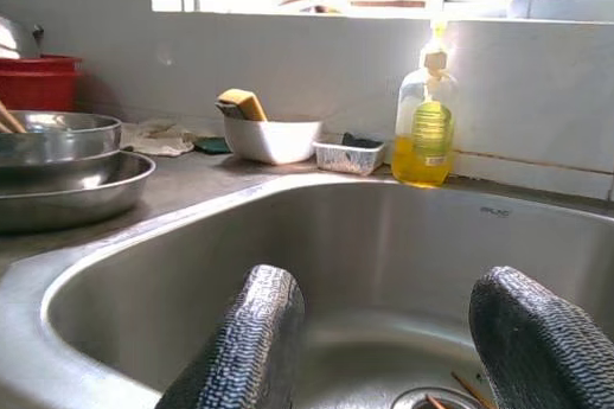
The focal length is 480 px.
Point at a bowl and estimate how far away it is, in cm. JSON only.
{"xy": [269, 142], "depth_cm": 57.5}
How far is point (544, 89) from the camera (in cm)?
53.4
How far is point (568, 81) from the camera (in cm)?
52.2
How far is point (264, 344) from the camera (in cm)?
6.9
